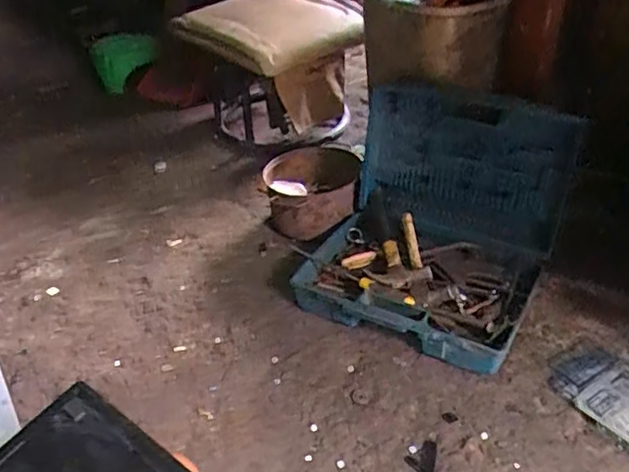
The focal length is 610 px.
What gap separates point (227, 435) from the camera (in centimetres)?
96.3

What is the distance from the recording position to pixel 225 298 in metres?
1.20

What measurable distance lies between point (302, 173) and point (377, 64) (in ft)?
1.11

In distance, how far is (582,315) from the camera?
1114mm

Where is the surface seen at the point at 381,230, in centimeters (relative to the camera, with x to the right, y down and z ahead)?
(14.3, -1.2, 129.9)

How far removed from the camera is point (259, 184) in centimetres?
145.4

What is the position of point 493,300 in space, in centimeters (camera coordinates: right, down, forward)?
(32.7, 11.8, 110.9)

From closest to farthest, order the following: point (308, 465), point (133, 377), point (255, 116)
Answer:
point (308, 465) → point (133, 377) → point (255, 116)

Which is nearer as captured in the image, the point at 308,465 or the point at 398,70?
the point at 308,465

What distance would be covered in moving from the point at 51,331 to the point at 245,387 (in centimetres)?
38.8

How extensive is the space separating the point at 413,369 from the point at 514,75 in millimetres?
586

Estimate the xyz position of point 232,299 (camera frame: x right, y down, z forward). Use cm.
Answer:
(-16.2, 12.5, 119.9)

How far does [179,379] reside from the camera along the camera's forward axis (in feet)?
3.51

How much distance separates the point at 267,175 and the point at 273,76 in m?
0.24

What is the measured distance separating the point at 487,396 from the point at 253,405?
38.2 cm

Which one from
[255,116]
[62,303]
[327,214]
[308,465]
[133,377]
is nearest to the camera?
[308,465]

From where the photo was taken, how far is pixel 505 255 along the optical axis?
117.4 cm

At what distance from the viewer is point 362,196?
128.7cm

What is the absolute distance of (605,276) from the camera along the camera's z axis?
1.12 meters

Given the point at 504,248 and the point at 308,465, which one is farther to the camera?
the point at 504,248

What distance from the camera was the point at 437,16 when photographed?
1.06 m

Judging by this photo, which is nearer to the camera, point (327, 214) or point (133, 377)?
point (133, 377)

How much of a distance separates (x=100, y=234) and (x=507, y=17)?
3.152ft
